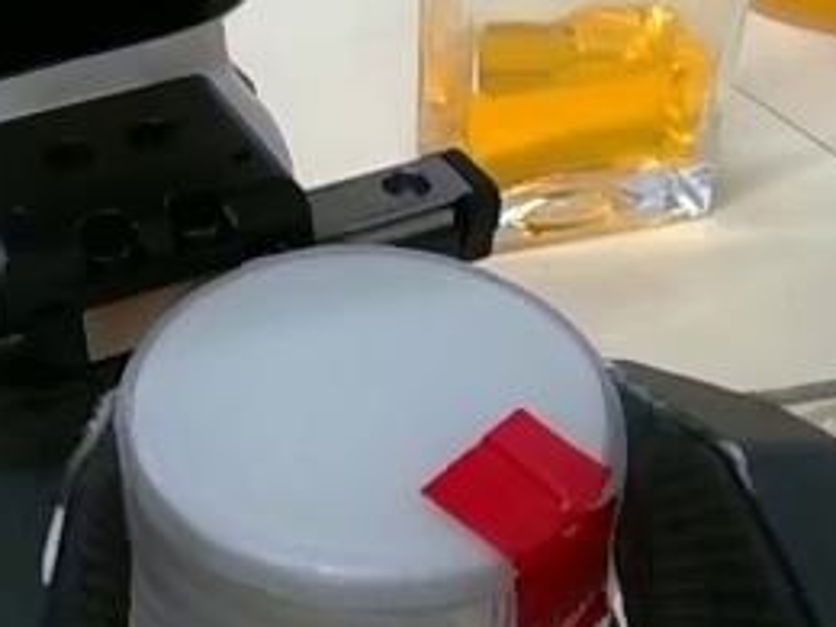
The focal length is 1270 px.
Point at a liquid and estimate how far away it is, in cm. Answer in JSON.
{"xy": [580, 110], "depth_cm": 40.3}
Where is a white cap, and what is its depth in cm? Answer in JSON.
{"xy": [323, 615], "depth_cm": 8.1}
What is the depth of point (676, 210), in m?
0.43
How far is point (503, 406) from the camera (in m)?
0.09
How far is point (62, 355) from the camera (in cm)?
13.6
